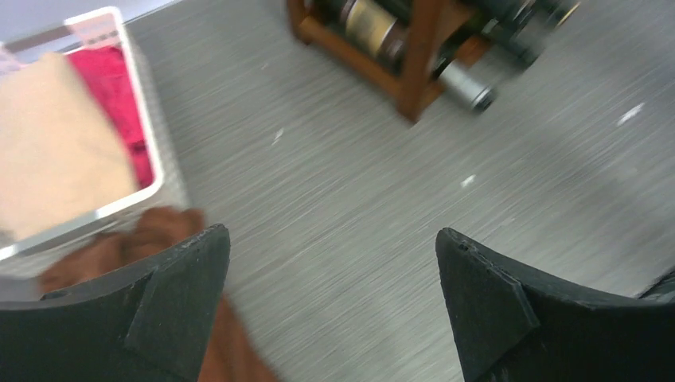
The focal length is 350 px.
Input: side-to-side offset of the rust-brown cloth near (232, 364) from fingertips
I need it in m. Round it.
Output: Left by 0.10 m
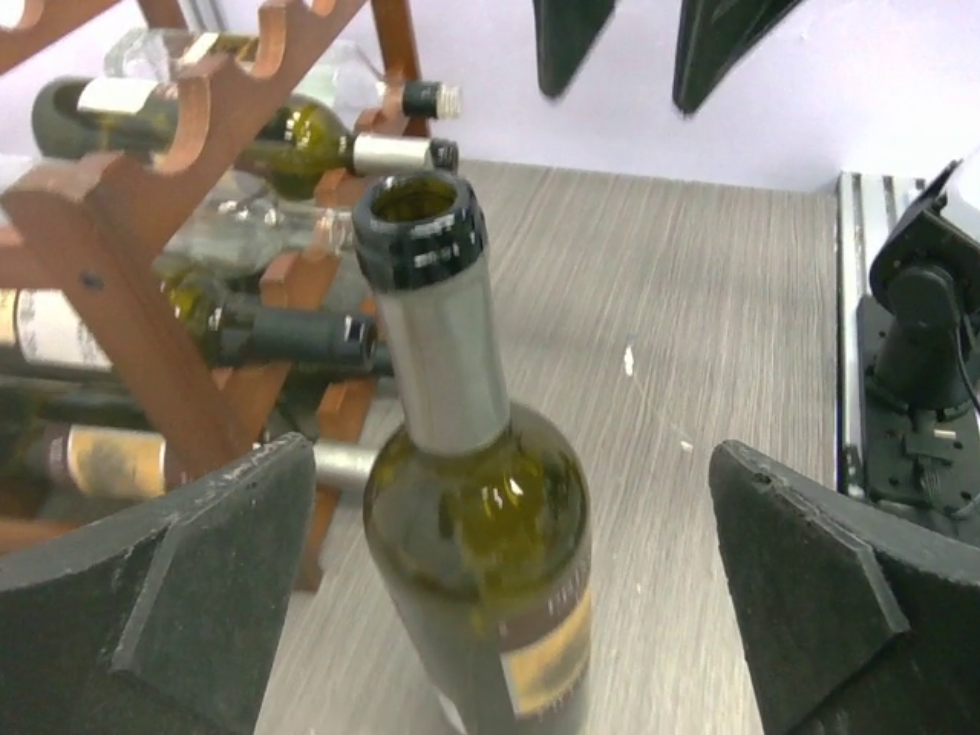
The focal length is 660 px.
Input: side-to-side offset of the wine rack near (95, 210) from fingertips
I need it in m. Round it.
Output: Left by 0.14 m
